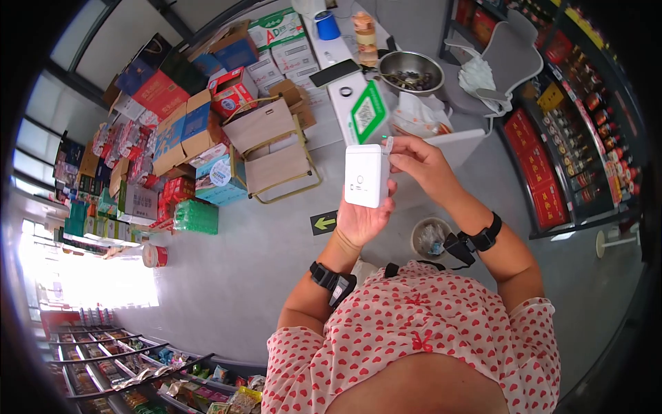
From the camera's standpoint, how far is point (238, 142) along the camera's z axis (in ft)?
4.056

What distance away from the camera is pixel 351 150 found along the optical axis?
0.337 metres

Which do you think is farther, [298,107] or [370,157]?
[298,107]

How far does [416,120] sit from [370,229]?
0.425m

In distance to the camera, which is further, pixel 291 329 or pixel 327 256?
pixel 327 256

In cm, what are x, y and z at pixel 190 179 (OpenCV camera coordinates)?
(-107.4, -26.9, 129.6)

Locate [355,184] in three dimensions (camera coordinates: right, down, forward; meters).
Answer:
(0.034, -0.049, 0.340)

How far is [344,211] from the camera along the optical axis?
378 millimetres

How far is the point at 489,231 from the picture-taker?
0.268 metres

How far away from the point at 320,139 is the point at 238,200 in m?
0.746

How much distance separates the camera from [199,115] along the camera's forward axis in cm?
93.3

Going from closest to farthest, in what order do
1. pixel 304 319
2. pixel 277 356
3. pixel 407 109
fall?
pixel 277 356 → pixel 304 319 → pixel 407 109

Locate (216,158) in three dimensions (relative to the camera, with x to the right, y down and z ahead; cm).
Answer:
(-80.0, -38.5, 124.0)

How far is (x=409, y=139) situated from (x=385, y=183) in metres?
0.077

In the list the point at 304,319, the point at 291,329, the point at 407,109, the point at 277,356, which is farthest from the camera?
the point at 407,109

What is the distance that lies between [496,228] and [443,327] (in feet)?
0.599

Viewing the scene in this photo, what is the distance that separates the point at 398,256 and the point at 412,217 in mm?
312

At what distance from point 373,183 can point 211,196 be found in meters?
1.394

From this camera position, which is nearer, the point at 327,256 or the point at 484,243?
the point at 484,243

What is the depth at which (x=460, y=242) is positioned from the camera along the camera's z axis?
0.304 metres

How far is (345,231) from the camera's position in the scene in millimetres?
386

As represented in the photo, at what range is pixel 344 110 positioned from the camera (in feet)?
1.743

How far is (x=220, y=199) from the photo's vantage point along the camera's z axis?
141.1 cm
